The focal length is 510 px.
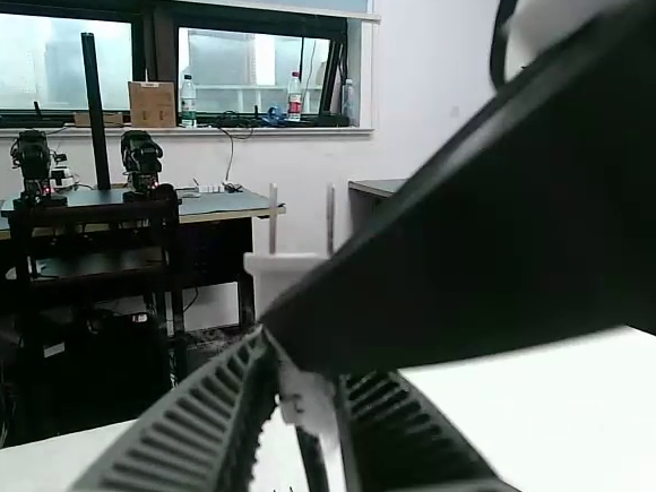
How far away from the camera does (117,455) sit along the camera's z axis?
0.282ft

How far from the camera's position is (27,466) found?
398mm

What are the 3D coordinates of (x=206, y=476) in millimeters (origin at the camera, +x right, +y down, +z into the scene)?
(-20, 38, 84)

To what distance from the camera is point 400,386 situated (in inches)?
4.10

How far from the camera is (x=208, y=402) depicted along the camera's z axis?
0.099 m

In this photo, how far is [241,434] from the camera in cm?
9.5

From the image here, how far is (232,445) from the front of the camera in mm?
91

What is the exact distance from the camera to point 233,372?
10.8cm

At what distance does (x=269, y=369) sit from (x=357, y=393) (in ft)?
0.076

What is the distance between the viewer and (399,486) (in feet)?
0.272

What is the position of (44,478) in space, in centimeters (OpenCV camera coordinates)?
(-21.6, 17.8, 38.7)

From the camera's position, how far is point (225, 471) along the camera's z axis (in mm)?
86

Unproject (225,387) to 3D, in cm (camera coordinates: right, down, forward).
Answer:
(-2.1, 2.9, 10.4)

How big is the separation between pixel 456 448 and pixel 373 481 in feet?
0.053
